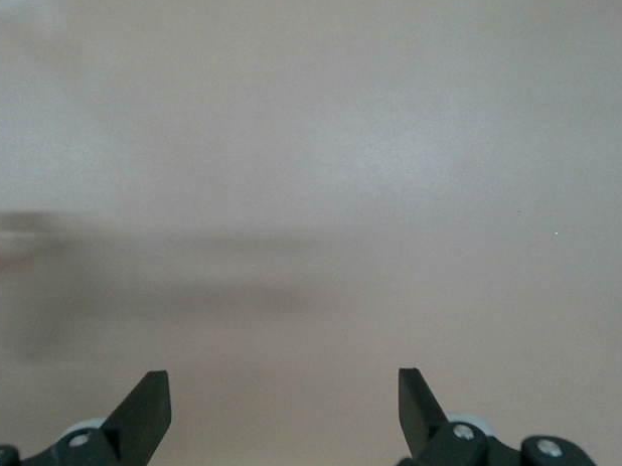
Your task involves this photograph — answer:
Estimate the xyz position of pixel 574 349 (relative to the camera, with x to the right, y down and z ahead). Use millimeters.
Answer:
(414, 184, 606)

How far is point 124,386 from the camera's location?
649 millimetres

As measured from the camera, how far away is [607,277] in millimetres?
591

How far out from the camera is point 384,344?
2.035ft

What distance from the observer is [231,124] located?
593 millimetres

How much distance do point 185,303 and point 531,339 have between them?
553 mm

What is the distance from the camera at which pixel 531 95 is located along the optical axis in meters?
0.567

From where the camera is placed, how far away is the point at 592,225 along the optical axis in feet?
1.915

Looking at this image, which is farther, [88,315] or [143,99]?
[88,315]

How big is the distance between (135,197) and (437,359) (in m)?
0.544

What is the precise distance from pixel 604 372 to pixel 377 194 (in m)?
0.456

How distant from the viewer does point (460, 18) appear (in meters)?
0.560

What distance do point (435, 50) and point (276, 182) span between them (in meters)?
0.304

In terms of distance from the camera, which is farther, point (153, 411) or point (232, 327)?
point (232, 327)

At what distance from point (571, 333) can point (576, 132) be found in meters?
0.308

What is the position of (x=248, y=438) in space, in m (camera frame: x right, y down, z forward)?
(-0.106, 0.346, 0.650)

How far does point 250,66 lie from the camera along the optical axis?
582 millimetres

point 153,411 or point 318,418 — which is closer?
point 153,411

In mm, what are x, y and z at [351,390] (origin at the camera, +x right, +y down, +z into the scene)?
(66, 256, 631)

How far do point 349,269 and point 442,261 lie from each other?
0.470ft

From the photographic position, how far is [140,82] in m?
0.592
